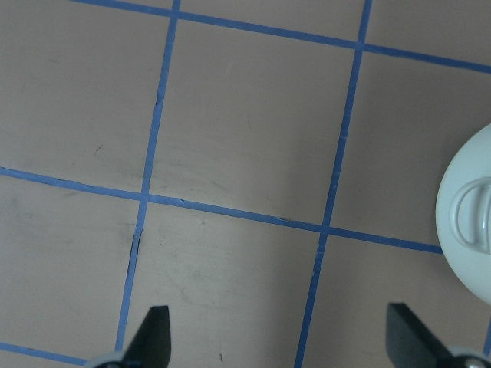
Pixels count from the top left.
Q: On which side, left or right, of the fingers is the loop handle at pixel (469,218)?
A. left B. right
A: B. right
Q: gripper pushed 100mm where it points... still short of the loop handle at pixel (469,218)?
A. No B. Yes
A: B. Yes
